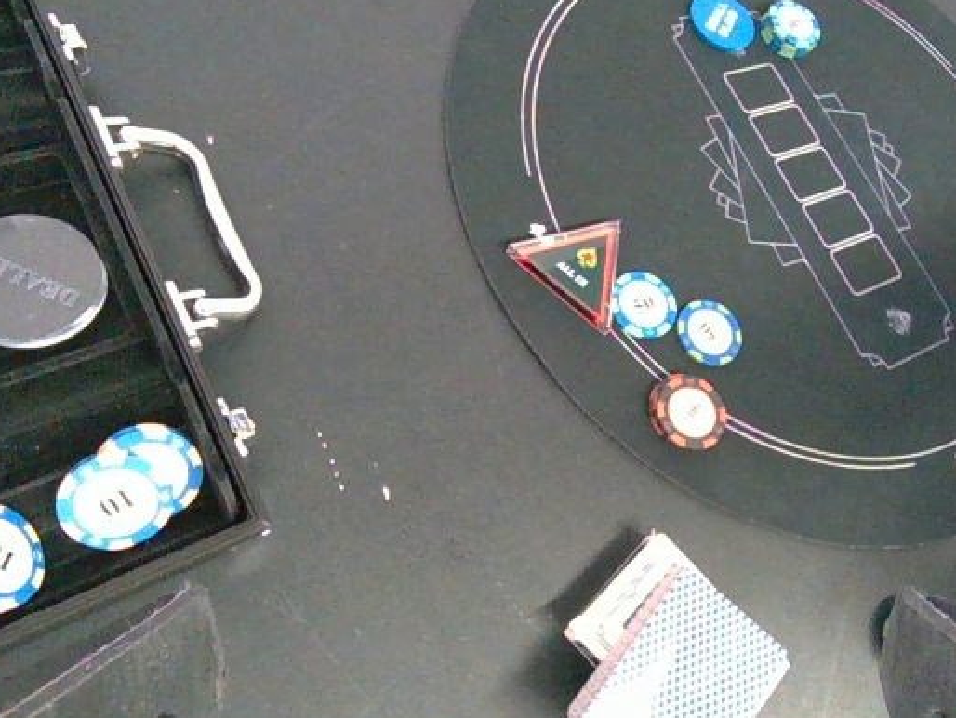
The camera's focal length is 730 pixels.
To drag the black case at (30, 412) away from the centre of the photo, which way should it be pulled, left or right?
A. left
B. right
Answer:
A
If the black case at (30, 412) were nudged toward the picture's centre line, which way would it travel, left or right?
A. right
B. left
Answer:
A
